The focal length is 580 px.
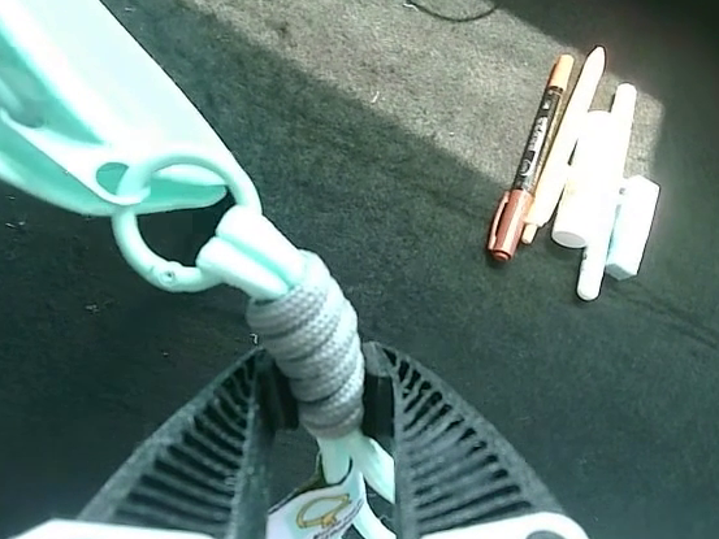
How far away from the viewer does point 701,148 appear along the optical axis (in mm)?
372

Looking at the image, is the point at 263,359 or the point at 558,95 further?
the point at 558,95

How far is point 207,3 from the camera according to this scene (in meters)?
0.320

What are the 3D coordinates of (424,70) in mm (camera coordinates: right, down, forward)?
(38, -115, 339)

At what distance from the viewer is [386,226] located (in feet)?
1.027

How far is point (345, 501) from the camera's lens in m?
0.147

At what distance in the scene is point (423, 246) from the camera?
31.5 cm

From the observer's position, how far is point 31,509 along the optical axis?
247mm

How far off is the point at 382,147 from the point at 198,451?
0.244 m

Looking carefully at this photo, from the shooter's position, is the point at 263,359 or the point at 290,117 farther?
the point at 290,117

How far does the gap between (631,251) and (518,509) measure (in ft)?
0.921

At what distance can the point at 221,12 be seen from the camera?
0.320m

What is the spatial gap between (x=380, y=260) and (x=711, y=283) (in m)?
0.207

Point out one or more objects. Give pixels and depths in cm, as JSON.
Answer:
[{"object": "grey-wrapped strap", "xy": [313, 339], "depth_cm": 12.1}]

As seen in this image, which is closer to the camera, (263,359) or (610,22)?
(263,359)

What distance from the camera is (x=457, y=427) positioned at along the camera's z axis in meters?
0.106

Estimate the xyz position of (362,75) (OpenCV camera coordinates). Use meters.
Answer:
(0.002, -0.108, 0.330)

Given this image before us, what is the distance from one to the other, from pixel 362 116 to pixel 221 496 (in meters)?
0.261
